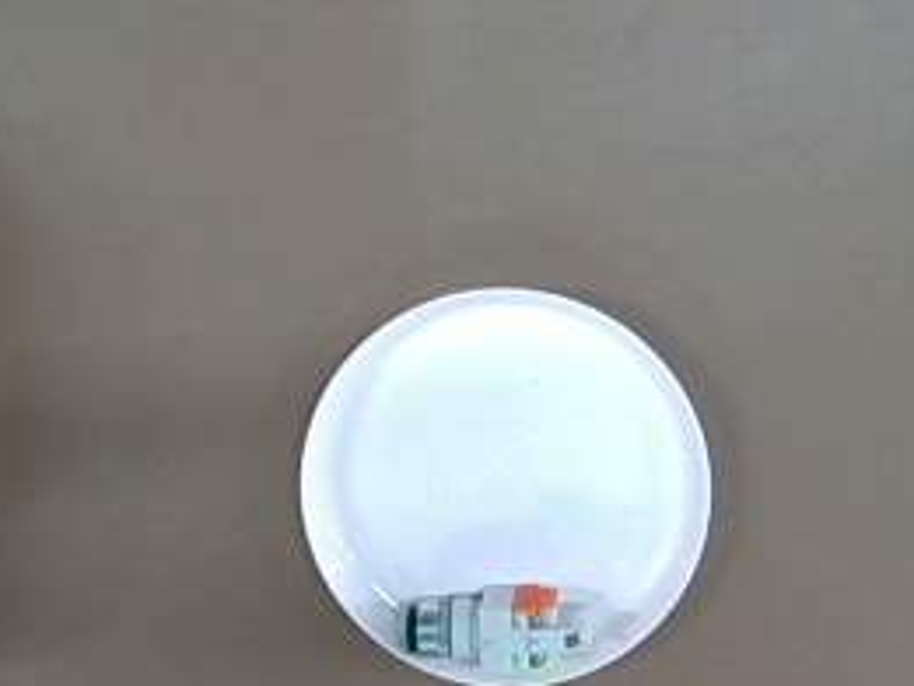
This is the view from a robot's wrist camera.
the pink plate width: 18.3 cm
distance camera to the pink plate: 61.3 cm
